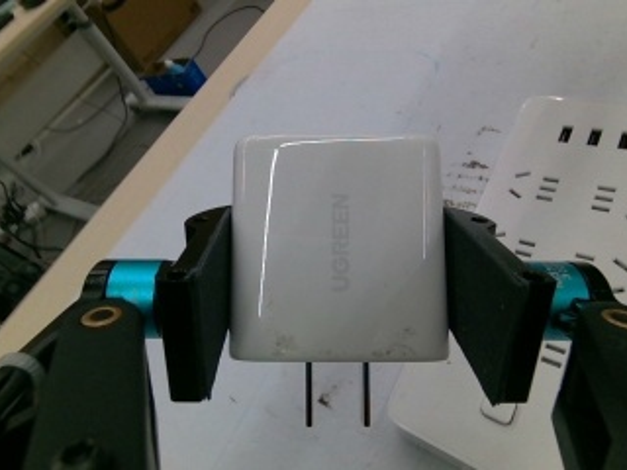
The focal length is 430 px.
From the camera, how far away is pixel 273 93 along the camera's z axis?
16.55 inches

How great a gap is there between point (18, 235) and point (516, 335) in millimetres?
2036

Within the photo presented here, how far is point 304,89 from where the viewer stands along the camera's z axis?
406mm

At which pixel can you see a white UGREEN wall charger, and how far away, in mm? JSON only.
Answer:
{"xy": [337, 243], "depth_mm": 88}

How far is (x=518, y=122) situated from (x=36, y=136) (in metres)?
2.379

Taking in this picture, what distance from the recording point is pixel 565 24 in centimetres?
33.1

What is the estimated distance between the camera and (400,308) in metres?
0.086

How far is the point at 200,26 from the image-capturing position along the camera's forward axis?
2.236 m

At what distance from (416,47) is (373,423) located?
1.033 feet

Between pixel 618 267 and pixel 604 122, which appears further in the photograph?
pixel 604 122

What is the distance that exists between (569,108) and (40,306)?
432 millimetres

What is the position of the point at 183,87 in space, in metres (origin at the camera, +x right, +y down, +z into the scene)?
(-0.632, -0.717, 2.035)

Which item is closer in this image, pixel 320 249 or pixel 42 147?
pixel 320 249

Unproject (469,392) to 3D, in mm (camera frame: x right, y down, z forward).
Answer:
(68, 69, 187)

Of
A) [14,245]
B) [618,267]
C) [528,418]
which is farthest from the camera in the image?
[14,245]

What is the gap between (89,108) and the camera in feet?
7.242

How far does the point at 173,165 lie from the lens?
414 millimetres

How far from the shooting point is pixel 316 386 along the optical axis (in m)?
0.242
